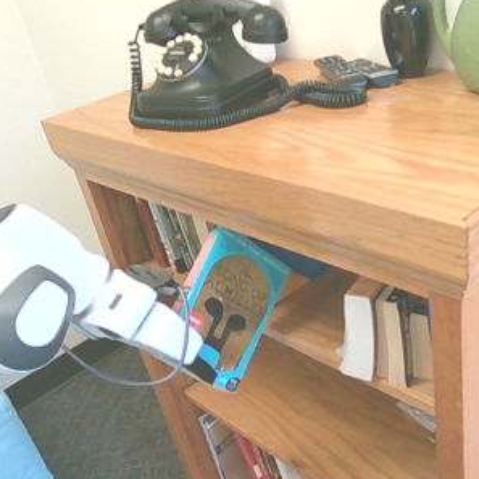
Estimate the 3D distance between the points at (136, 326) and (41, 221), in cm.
15.0
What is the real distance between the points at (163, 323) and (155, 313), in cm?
1.5
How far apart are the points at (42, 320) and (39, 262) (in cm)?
6.5
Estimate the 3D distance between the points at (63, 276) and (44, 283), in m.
0.032
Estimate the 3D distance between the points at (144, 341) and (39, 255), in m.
0.144
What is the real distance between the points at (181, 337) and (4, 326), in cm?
19.1
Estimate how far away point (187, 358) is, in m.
0.740
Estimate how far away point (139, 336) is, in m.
0.712
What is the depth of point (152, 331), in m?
0.715
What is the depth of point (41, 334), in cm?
63.9
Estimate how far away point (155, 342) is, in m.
0.715
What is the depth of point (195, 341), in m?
0.745
